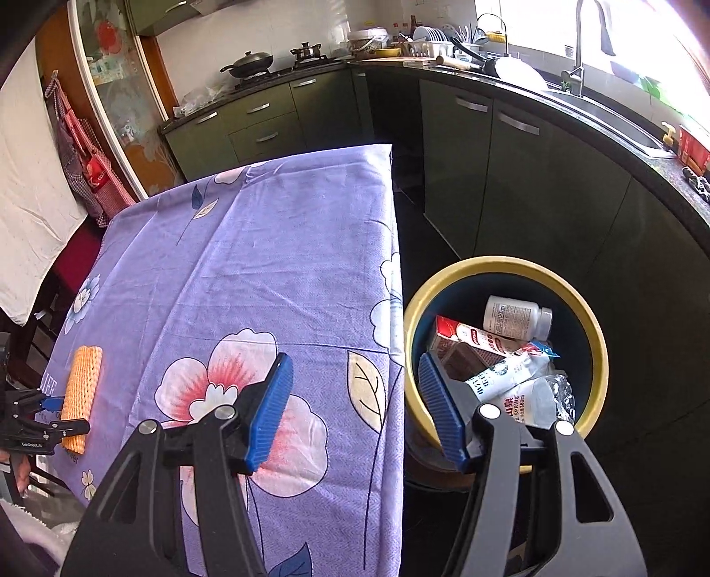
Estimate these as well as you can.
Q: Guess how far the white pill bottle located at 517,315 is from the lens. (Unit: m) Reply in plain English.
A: I'd estimate 0.272 metres.
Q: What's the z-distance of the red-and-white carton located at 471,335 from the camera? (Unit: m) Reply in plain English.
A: Estimated at 0.284 metres.
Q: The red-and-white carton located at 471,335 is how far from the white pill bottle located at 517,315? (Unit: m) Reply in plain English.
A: About 0.061 metres, straight-line.
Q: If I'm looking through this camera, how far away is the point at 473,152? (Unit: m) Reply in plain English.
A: Roughly 0.691 metres from the viewpoint.
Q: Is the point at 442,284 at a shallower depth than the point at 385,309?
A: no
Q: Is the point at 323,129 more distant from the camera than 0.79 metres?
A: yes
